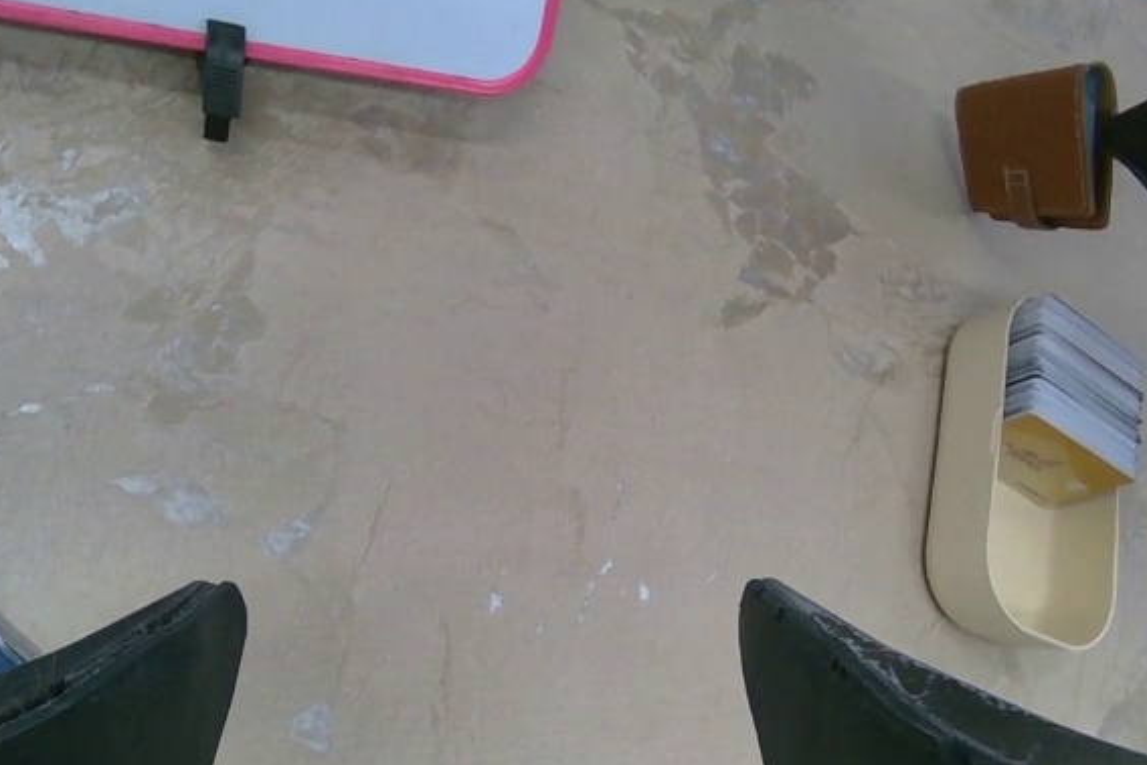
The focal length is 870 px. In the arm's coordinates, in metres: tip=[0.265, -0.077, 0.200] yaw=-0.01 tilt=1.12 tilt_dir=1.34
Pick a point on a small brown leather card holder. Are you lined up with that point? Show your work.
Small brown leather card holder: pixel (1028, 120)
Where the gripper would land if lowered vertically: (291, 632)
Error right in the image ≈ 0.328 m
Error up in the image ≈ 0.254 m
Image right, in the arm's axes = (cos(yaw), sin(yaw)) = (cos(-0.01), sin(-0.01)) = (1.000, -0.010)
Image up, in the arm's axes = (-sin(yaw), cos(yaw)) = (0.010, 1.000)
Move = error right · image right + error up · image up = 0.328 · (1.000, -0.010) + 0.254 · (0.010, 1.000) = (0.331, 0.251) m
Goal = tip + move = (0.265, -0.077) + (0.331, 0.251) = (0.596, 0.174) m
Length of the move = √(0.331² + 0.251²) = 0.415 m
Lined up (within 0.02 m)? 0.415 ≥ 0.02, so no
